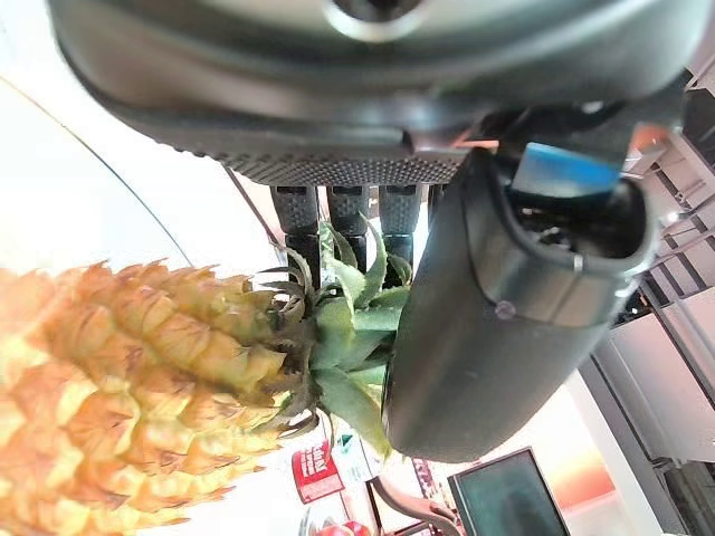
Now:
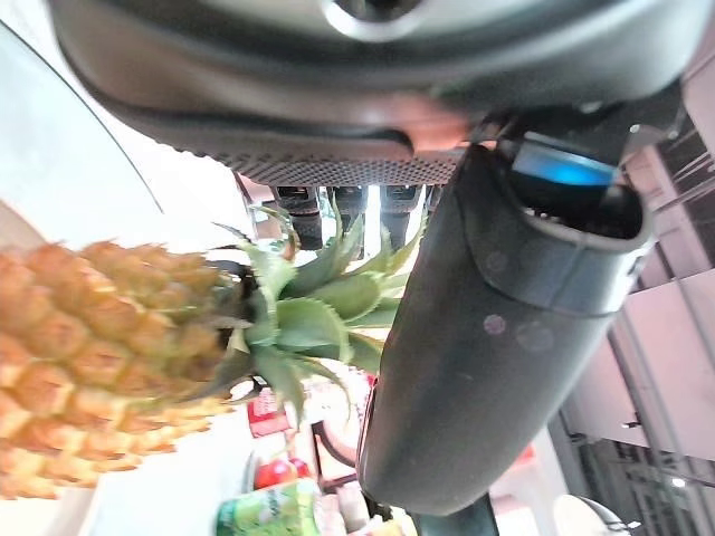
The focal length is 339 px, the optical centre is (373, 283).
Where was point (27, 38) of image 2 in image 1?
[33, 86]
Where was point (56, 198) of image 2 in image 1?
[70, 247]
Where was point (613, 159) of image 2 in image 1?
on the gripper
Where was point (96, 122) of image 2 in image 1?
[115, 170]
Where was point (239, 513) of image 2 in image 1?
out of view
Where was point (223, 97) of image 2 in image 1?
on the gripper
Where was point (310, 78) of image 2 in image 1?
on the gripper
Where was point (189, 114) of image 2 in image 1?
on the gripper
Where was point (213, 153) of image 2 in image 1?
on the gripper
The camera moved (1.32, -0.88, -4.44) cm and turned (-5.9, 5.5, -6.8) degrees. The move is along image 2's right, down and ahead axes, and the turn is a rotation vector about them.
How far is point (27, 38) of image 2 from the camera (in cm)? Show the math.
Match in image 1: (33, 86)
Lens distortion: too large to triangulate
Estimated depth ≈ 23.0 cm
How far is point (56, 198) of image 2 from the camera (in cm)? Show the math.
Match in image 1: (70, 247)
Lens distortion: small
With the camera's turn undone = (70, 247) rotated by (5.9, -5.5, 6.8) degrees = (7, 163)
Parallax in x = 7 - 56 = -49 px
Pixels from centre = 7 - 373 = -366 px
Depth = (focal length * move right - pixels from centre * move ahead) / parallax = (339 * 1.32 - (-366) * (-4.44)) / (-49) = (447.48 - 1625.04) / (-49) = -1177.56 / (-49) = 24.0 cm
